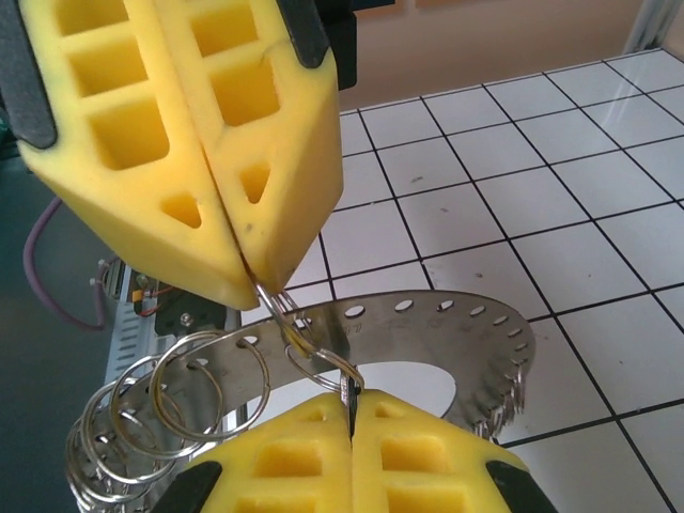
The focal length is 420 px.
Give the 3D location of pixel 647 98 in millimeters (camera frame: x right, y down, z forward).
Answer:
(435, -231, 595)

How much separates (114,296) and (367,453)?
47.6cm

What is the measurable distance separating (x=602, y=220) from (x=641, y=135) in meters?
0.178

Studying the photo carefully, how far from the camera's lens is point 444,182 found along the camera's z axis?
529 mm

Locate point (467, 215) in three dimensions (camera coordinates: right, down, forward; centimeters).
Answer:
(14.6, -5.3, 49.1)

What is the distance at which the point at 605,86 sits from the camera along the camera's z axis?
2.053ft

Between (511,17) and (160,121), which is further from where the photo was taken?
(511,17)

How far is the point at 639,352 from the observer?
370 mm

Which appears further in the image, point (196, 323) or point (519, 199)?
point (519, 199)

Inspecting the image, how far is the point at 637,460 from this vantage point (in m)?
0.319

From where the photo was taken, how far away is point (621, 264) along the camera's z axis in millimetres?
429

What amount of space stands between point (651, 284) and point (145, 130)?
0.482 metres

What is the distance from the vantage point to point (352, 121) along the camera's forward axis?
24.89 inches

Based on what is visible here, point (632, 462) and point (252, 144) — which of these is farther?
point (632, 462)

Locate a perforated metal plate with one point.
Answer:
(428,330)

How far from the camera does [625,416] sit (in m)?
0.339

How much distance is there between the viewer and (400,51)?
665 mm

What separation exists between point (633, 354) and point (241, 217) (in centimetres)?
42.0
